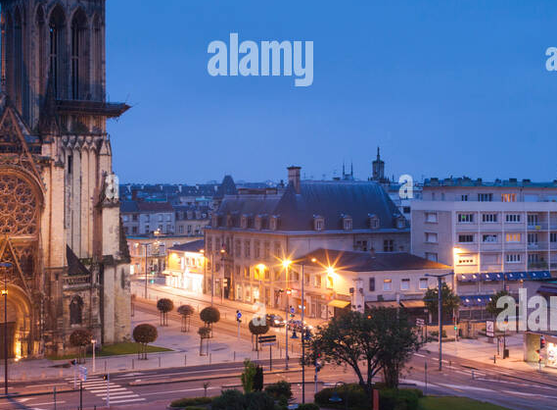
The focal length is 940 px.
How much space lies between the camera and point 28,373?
239ft

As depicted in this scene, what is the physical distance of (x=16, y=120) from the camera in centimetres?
7827

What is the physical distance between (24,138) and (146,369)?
21955 mm

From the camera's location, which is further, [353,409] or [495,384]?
[495,384]

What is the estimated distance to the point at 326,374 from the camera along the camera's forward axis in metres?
73.0

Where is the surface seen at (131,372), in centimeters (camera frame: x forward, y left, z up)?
(7342, 1130, -1269)

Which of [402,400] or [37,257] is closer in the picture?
[402,400]

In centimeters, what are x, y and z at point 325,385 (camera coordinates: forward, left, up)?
(6708, -324, -1247)

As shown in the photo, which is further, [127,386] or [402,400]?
[127,386]

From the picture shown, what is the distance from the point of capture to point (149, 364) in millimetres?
76574

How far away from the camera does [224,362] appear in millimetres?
77443

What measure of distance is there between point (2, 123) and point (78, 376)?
73.4ft

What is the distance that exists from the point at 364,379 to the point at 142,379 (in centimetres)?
1648

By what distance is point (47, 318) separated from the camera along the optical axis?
263 ft

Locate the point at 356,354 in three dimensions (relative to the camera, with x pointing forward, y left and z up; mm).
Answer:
(60397, -4900, -9297)

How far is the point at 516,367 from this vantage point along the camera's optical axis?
248 feet

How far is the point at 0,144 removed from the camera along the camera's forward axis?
77590 mm

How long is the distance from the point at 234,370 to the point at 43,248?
19896 millimetres

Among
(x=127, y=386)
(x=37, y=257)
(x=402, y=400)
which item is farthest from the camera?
(x=37, y=257)

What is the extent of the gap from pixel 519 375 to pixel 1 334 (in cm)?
4093

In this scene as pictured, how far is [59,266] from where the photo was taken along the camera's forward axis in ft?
264

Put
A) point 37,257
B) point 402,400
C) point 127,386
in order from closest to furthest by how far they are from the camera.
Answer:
point 402,400 → point 127,386 → point 37,257

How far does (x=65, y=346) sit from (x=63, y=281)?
17.9ft
